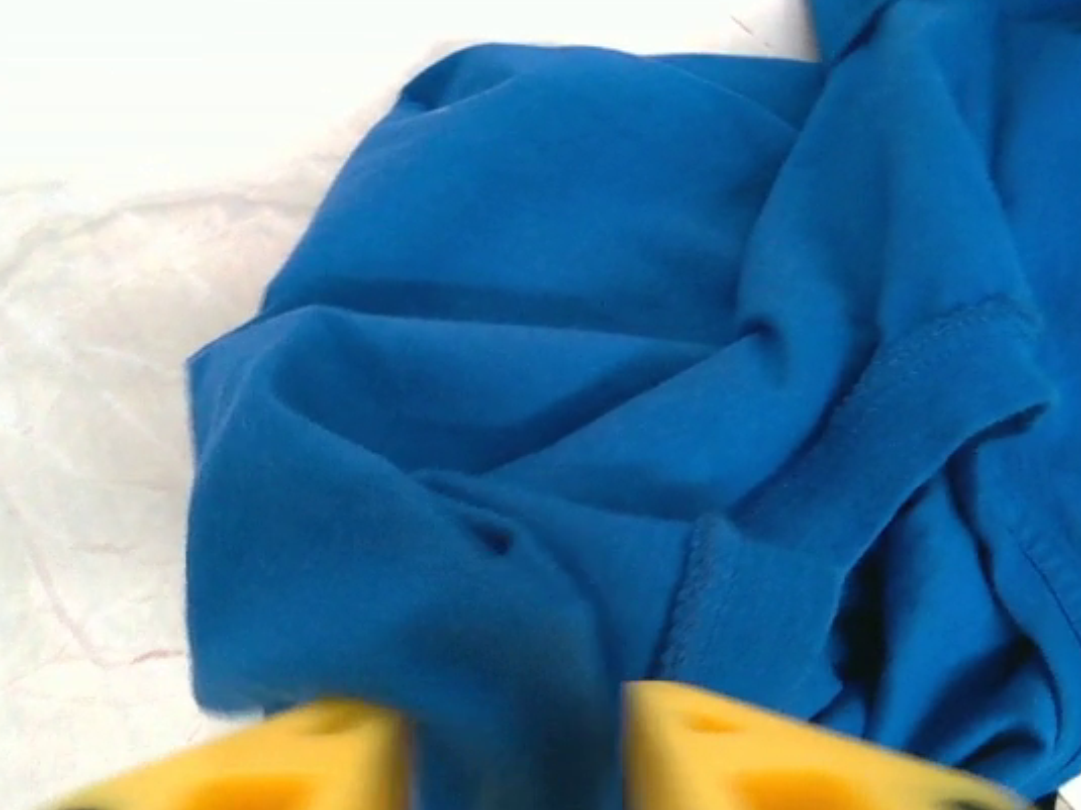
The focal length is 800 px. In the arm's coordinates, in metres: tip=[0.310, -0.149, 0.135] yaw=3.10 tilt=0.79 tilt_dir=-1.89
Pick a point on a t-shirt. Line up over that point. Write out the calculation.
T-shirt: at (546, 301)
Spot straight below the gripper: (519, 724)
Error right in the image ≈ 0.029 m
Error up in the image ≈ 0.092 m
Image right, in the arm's axes = (cos(yaw), sin(yaw)) = (cos(3.10), sin(3.10)) = (-0.999, 0.042)
Image up, in the arm's axes = (-sin(yaw), cos(yaw)) = (-0.042, -0.999)
Move = error right * image right + error up * image up = 0.029 * (-0.999, 0.042) + 0.092 * (-0.042, -0.999) = (-0.033, -0.091) m
New position = tip + move = (0.310, -0.149) + (-0.033, -0.091) = (0.277, -0.240) m
Distance to move = sqrt((-0.033)^2 + (-0.091)^2) = 0.097 m
Lined up before the move (within 0.02 m)? 0.097 >= 0.02, so no
